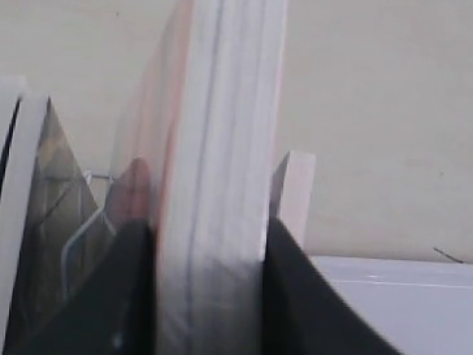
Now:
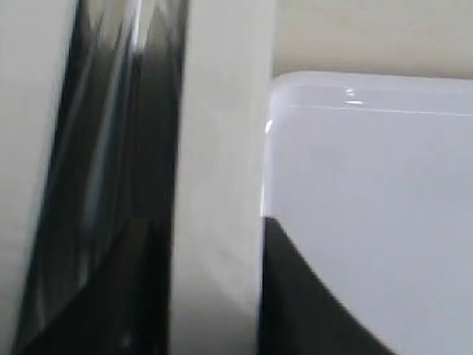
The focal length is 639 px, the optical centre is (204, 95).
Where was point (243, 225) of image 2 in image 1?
moved
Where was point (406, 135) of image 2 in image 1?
[386, 300]
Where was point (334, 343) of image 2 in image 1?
on the gripper
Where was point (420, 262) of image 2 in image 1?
out of view
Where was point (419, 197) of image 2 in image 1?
[400, 343]
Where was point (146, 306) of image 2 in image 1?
on the gripper
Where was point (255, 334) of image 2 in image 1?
on the gripper
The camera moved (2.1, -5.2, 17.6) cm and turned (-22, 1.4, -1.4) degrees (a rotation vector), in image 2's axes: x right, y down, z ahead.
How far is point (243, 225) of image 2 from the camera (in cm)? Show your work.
Match in image 1: it moved, so can't triangulate
Depth by eye: about 8.3 cm
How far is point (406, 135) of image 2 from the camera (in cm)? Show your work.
Match in image 1: (386, 300)
Lens distortion: small
Without the rotation = (386, 300) rotated by (22, -1.4, 1.4) degrees = (359, 51)
Parallax in y = 51 - 135 = -84 px
Pixels from centre = 51 - 95 = -44 px
Depth = (focal length * move down - pixels from centre * move ahead) / parallax = (639 * (-5.2) - (-44) * 17.6) / (-84) = (-3322.8 - (-774.4)) / (-84) = -2548.4 / (-84) = 30.3 cm
